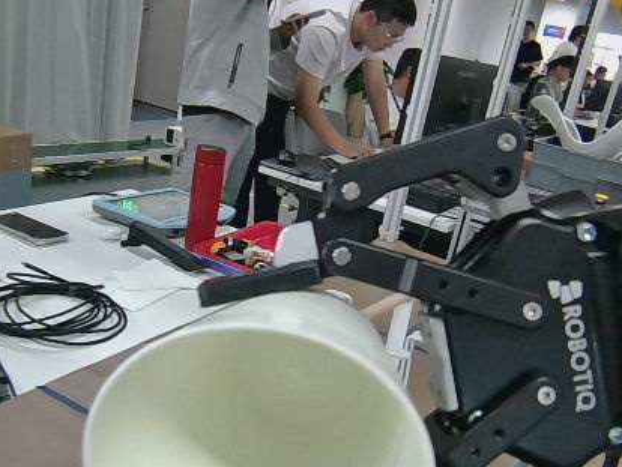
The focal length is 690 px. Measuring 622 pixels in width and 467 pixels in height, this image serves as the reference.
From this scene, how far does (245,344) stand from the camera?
23.0 centimetres

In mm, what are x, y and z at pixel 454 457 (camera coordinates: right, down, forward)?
(48, 75, 231)

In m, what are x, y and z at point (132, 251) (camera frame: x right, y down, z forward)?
(-0.349, 0.035, 1.353)

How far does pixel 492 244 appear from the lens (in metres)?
0.236

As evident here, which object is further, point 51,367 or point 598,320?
point 51,367

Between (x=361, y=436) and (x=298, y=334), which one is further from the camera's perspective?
(x=361, y=436)

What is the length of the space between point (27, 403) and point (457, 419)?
599mm

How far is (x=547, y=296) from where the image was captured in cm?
23.8

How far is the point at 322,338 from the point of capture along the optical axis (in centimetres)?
18.0

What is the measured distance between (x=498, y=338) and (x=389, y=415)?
0.173 ft

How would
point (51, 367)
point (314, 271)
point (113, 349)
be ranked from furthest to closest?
point (113, 349) > point (51, 367) > point (314, 271)

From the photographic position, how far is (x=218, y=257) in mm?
1341

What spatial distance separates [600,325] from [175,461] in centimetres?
15.0

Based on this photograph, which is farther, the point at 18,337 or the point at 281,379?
the point at 18,337

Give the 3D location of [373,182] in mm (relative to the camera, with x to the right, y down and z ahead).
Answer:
(21, -17, 234)

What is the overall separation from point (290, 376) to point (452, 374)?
5.7cm

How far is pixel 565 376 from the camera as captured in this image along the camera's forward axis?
23.8 centimetres

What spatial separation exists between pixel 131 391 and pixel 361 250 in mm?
85

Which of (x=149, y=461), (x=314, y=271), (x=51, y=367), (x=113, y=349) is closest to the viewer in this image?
(x=149, y=461)

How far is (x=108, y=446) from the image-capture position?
19.5 centimetres

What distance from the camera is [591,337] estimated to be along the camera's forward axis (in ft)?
0.787

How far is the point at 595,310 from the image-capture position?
24.0 centimetres

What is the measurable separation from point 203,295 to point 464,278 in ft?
0.292
